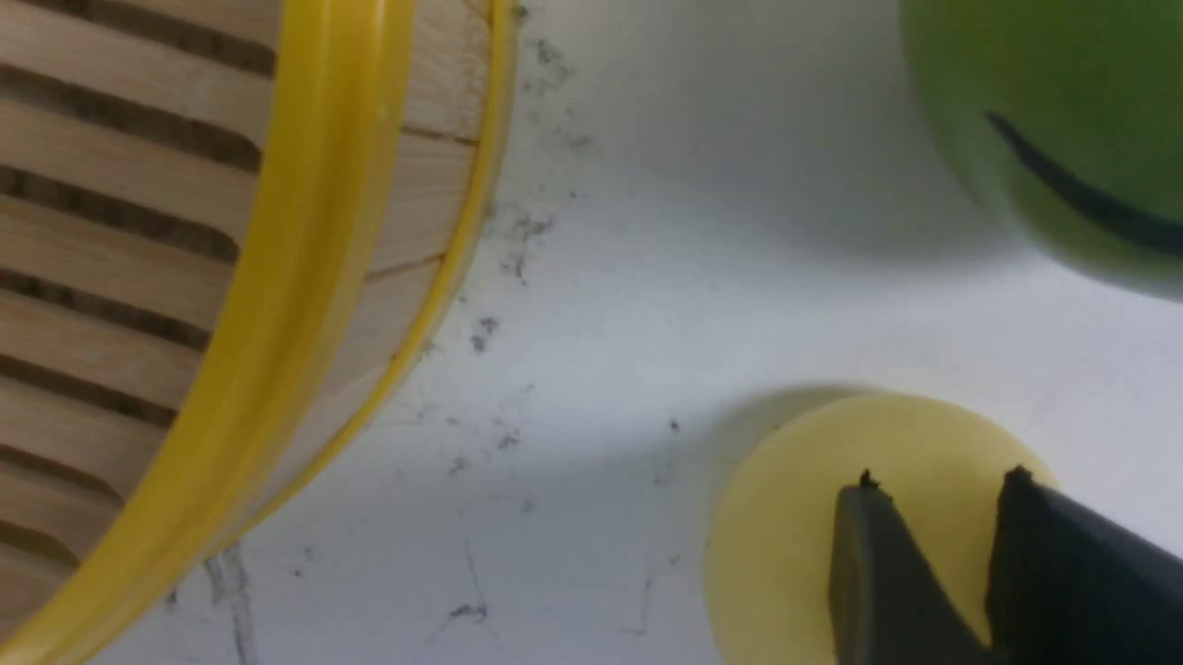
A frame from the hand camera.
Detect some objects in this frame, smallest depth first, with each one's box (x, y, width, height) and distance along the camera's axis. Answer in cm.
- green cup: [900, 0, 283, 299], 8.2 cm
- yellow round object: [704, 394, 351, 271], 12.3 cm
- yellow wooden slatted basket: [0, 0, 513, 665], 12.4 cm

